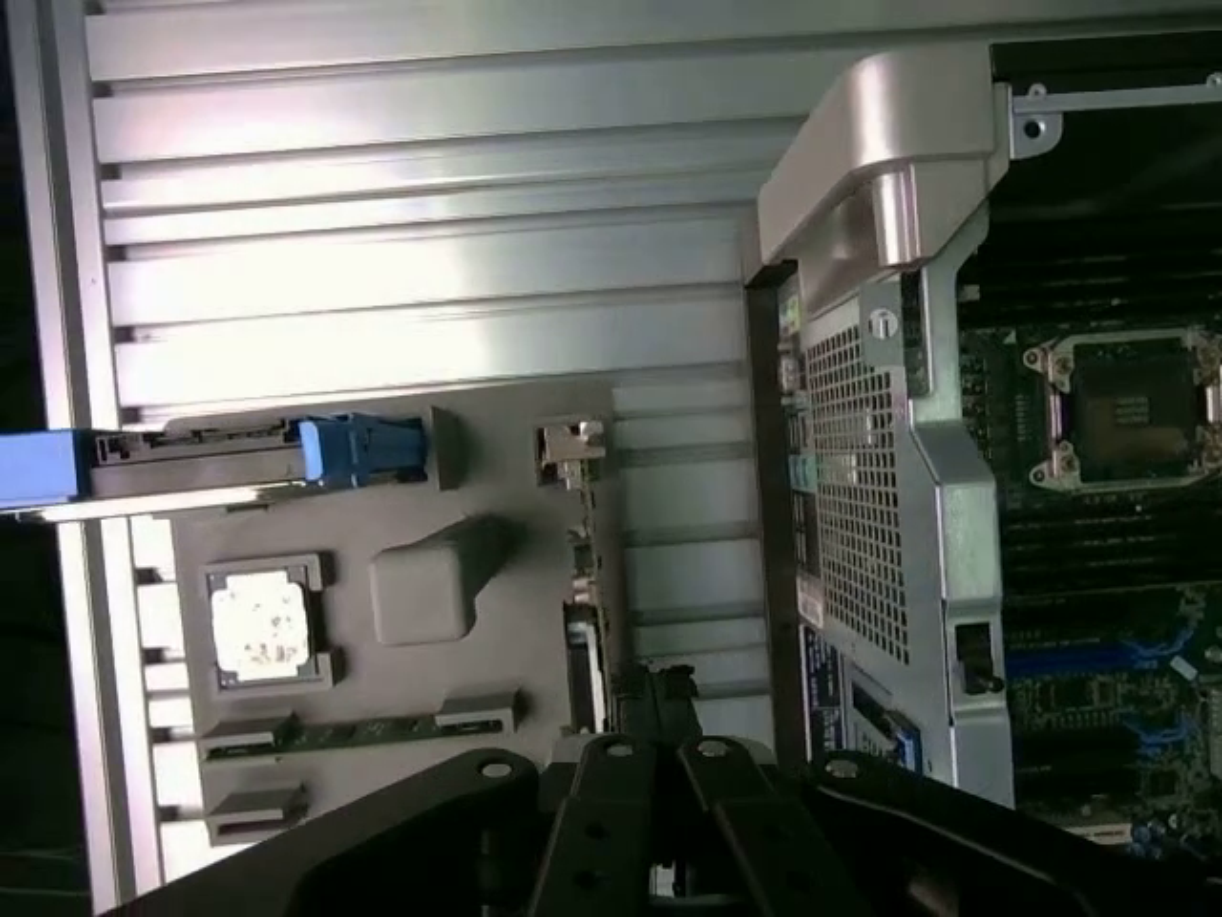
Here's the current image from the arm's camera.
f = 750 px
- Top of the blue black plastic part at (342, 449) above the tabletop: 165 millimeters
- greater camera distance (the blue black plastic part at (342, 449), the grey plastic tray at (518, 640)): the grey plastic tray
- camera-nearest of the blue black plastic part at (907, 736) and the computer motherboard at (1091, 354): the blue black plastic part
